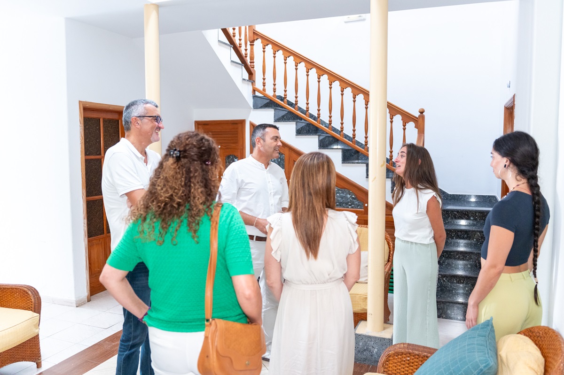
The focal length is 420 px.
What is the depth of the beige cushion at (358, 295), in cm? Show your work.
Opposite edges: (358, 282), (357, 312)
Physical size ~ 24.6 cm
Apparent size = sqrt((358 - 357)**2 + (312 - 282)**2) = 30 px
Distance = focal length * physical size / apparent size = 420 * 24.6 / 30 = 344.4 cm
